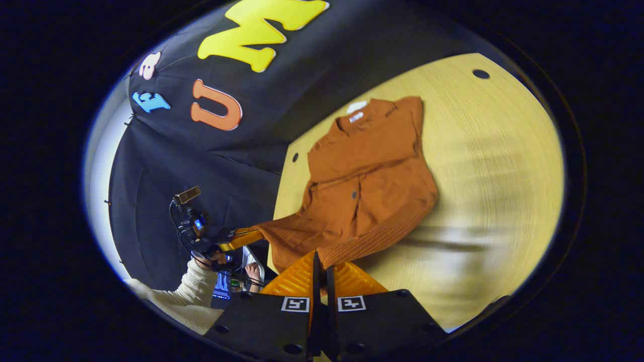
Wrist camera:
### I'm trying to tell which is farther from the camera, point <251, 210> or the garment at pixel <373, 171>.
point <251, 210>

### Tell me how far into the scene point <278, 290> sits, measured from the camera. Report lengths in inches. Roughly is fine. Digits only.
3

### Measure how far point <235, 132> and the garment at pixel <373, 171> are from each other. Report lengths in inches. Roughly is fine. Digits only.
27

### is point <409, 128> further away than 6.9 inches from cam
Yes

